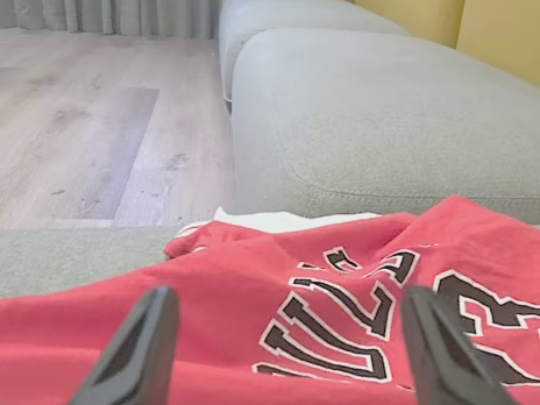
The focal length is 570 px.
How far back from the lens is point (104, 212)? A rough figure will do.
1.3 meters
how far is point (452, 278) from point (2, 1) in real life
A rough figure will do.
3.7 meters
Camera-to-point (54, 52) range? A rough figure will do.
2.8 meters
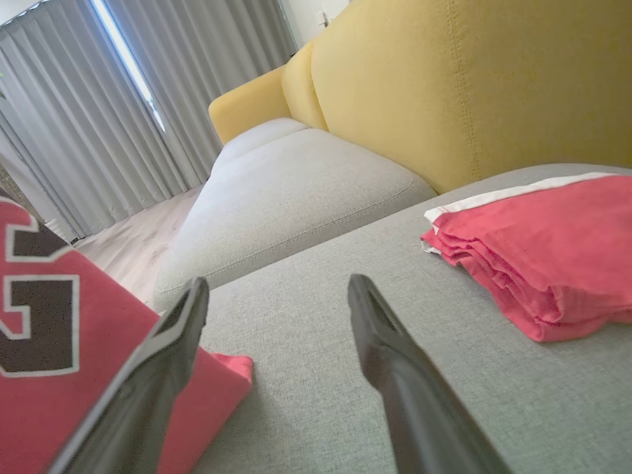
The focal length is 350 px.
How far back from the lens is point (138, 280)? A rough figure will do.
1.7 meters
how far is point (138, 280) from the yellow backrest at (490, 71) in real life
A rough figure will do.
1.7 meters
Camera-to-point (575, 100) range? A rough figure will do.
0.5 meters
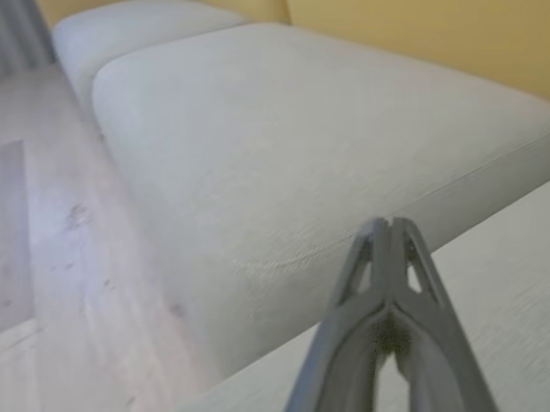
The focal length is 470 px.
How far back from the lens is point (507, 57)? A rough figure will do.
0.7 meters
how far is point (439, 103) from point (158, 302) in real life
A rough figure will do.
0.7 meters
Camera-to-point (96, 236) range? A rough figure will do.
1.3 meters
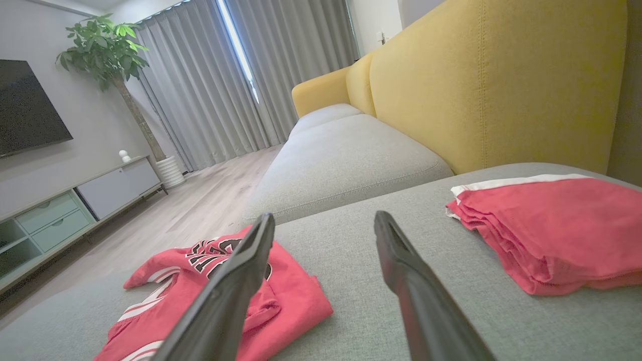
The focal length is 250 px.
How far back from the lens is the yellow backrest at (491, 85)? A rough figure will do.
0.5 meters
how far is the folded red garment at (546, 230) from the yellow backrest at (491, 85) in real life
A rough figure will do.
0.4 meters
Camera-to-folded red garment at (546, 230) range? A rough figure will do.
0.2 meters
